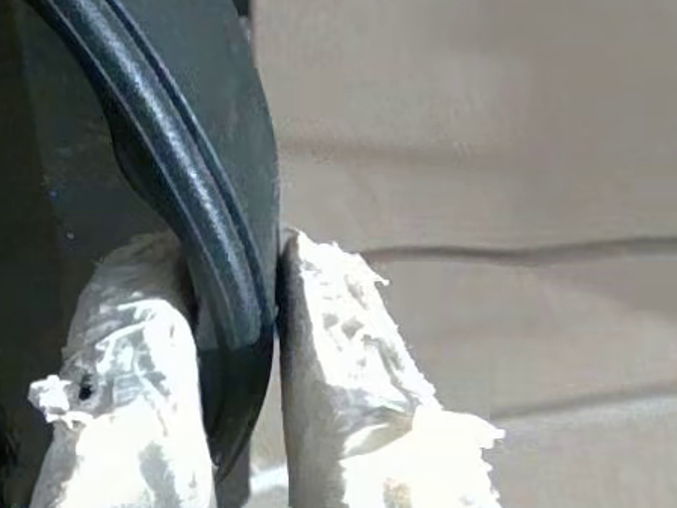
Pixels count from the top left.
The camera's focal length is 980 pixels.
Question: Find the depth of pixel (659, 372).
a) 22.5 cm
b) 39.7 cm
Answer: b

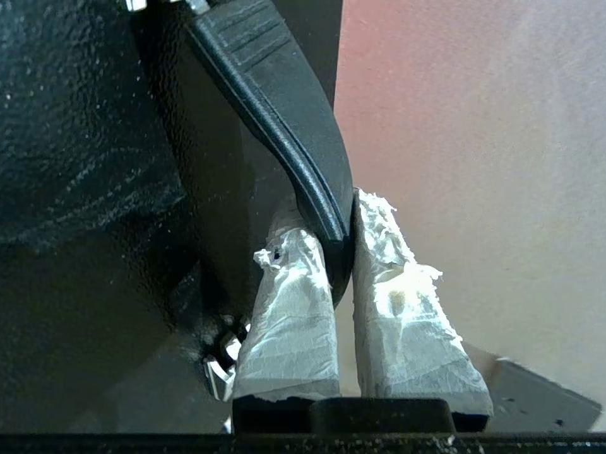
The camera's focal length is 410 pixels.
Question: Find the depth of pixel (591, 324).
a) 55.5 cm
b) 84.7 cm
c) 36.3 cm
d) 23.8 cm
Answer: c

